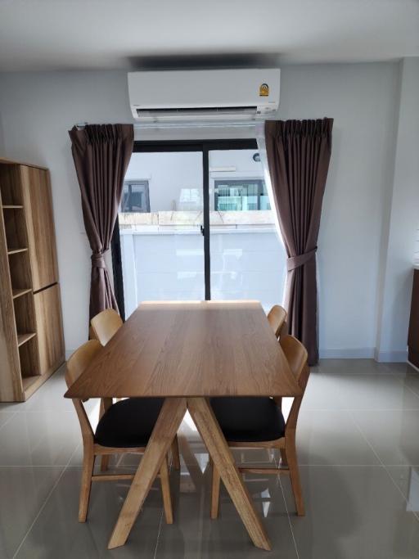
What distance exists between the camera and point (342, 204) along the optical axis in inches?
134

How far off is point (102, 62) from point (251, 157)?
1.46m

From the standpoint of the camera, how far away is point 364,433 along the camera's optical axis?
2453mm

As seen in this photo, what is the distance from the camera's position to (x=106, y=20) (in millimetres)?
2340

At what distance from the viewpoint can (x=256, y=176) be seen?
11.5 ft

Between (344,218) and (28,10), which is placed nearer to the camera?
(28,10)

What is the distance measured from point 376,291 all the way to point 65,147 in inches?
124

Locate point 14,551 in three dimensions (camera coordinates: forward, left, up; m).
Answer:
(1.63, 0.84, -1.17)

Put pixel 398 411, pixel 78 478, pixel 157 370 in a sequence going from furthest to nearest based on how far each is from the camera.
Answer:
pixel 398 411, pixel 78 478, pixel 157 370

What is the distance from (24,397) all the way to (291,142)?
9.77 ft

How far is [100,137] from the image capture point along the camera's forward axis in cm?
324

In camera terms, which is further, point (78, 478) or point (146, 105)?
point (146, 105)

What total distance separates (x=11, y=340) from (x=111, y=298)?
93 cm

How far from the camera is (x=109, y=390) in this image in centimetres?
146

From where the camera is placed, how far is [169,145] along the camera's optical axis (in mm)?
3402

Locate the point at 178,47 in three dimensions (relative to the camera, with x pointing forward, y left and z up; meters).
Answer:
(2.75, 0.22, 1.70)

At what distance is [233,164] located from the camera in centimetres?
350

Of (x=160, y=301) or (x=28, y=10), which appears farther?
(x=160, y=301)

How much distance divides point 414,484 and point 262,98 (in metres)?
2.79

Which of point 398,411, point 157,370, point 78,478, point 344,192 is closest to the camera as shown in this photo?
point 157,370

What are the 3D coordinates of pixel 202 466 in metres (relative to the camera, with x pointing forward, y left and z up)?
(2.14, 0.04, -1.06)

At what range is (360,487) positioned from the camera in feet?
6.48

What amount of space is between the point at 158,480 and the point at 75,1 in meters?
2.70
